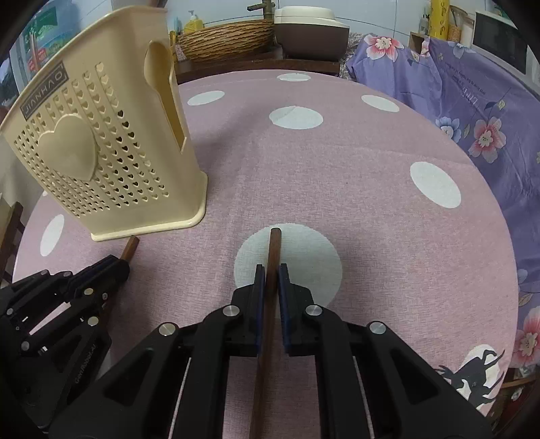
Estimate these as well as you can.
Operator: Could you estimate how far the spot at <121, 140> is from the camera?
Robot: 3.4 in
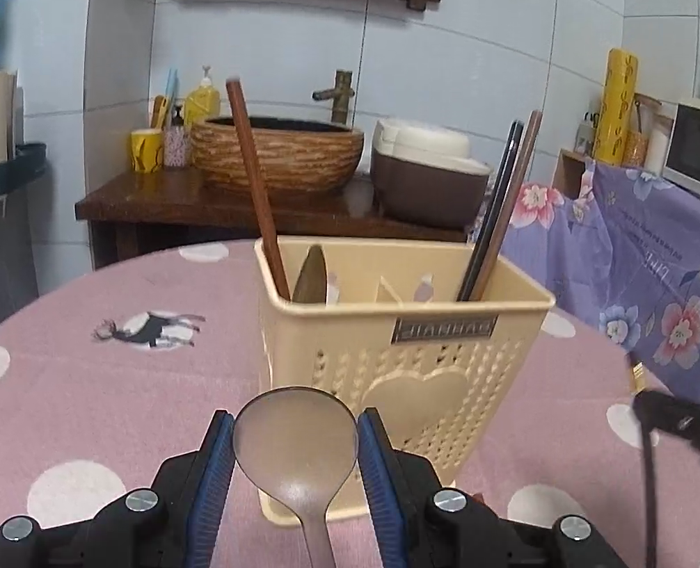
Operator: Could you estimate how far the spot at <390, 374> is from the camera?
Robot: 7.3 in
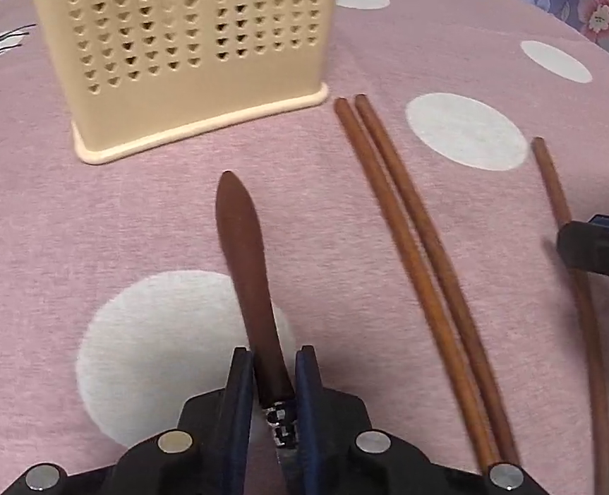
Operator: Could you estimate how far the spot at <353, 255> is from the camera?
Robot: 6.3 in
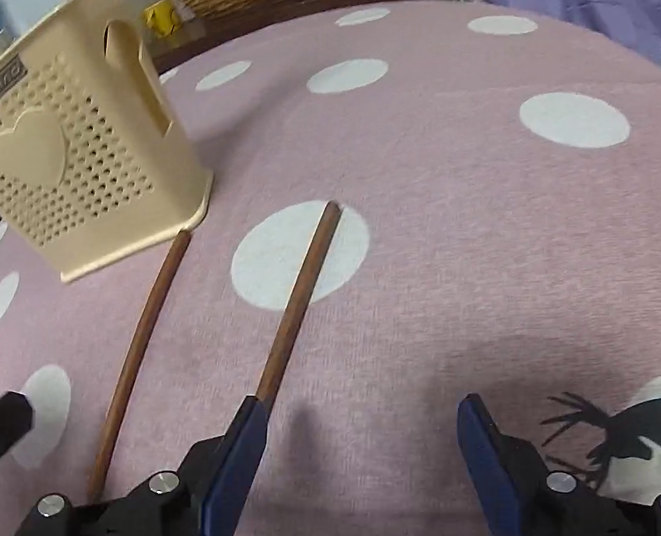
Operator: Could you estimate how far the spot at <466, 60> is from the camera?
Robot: 11.4 in
